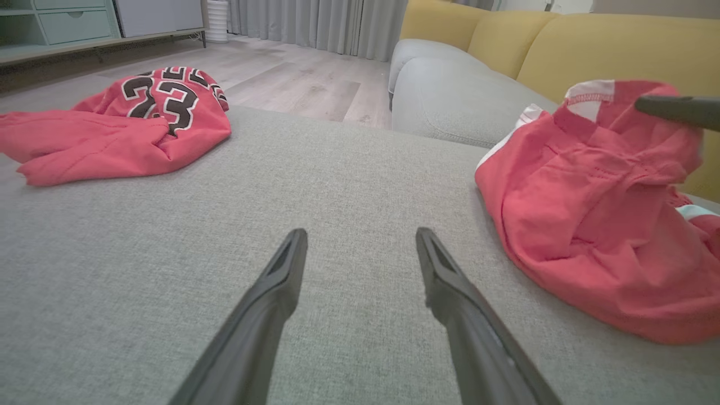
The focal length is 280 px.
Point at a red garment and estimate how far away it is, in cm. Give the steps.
Location: (574, 178)
Edge pixels: (573, 87), (626, 331)
Apparent size = sqrt((626 - 573)^2 + (331 - 87)^2) = 250 px
True size: about 17.8 cm
Distance = focal length * true size / apparent size = 280 * 17.8 / 250 = 19.9 cm
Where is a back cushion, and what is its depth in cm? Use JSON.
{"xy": [508, 28], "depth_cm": 163.0}
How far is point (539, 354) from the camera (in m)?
0.157
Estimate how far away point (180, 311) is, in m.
0.151
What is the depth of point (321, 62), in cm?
267.9
